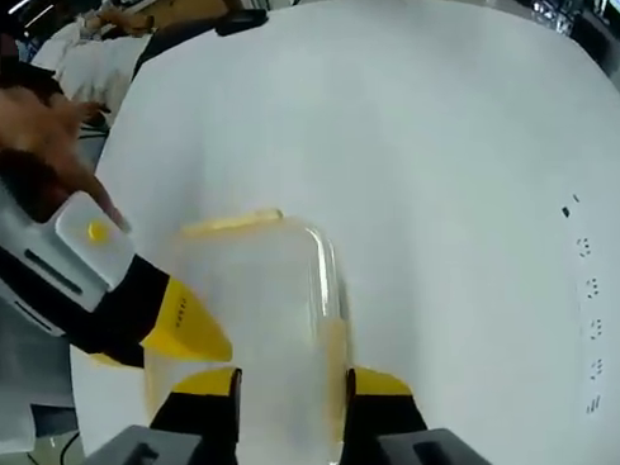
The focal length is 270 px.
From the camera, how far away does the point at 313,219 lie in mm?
221

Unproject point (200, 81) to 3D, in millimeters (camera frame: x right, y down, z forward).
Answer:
(-157, -228, 330)

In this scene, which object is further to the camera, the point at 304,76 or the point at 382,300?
the point at 304,76

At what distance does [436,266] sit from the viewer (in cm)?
19.1

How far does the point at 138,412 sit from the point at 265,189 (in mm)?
258

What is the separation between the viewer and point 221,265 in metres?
0.218

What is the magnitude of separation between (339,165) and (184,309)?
18.9 cm

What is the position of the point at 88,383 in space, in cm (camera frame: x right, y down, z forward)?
(-25.7, 17.8, 19.4)

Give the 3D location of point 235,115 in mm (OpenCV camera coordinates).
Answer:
(-85, -138, 283)

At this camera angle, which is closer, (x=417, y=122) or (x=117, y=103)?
(x=417, y=122)

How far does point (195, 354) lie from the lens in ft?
0.288

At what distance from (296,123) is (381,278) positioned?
0.573 feet

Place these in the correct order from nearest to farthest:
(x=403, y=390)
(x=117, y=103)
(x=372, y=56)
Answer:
(x=403, y=390) < (x=372, y=56) < (x=117, y=103)

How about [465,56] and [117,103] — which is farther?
[117,103]

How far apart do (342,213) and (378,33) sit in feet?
1.006

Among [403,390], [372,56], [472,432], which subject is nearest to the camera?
[403,390]

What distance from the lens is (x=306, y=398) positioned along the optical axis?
0.172 m

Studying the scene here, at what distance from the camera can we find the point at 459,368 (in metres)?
0.161

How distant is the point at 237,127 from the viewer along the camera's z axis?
0.275 meters

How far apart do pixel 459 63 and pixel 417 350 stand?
350 mm

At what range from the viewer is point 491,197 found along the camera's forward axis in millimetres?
202

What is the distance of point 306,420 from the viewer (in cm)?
16.6

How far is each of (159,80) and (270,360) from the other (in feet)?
1.567
